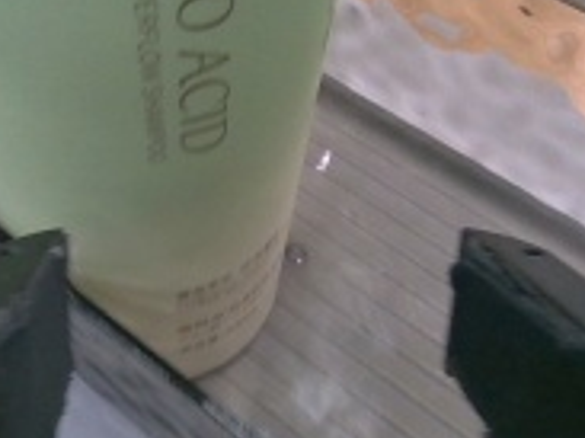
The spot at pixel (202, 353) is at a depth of 188 millimeters.
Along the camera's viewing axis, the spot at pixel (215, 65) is 98 millimeters out.
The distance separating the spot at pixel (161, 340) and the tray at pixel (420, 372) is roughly 87 millimeters.
